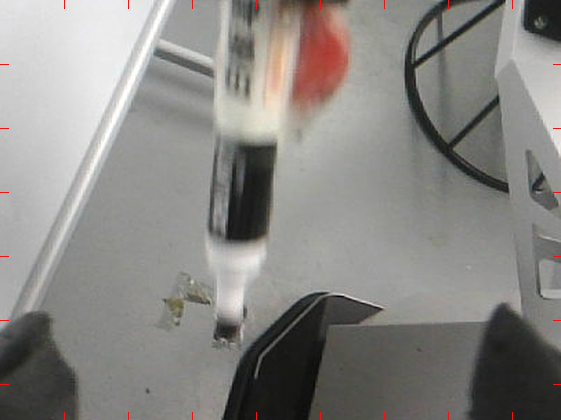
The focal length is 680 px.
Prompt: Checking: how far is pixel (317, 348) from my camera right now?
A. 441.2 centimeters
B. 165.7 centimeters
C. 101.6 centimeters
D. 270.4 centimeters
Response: C.

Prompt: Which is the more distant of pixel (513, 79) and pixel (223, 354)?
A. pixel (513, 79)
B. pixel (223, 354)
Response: B.

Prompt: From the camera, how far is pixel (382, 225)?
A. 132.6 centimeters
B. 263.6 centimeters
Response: A.

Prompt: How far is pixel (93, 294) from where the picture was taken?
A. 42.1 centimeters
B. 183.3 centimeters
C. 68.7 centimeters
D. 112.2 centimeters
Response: D.

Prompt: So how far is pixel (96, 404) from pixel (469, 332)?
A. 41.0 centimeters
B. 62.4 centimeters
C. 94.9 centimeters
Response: B.

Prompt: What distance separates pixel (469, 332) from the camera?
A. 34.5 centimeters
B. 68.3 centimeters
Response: B.

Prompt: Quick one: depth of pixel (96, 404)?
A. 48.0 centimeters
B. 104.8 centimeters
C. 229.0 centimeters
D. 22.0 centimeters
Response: B.

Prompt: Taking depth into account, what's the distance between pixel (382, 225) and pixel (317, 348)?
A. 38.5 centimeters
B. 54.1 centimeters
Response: A.

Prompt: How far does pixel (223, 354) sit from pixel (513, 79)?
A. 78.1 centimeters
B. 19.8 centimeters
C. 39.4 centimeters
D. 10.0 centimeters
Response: A.

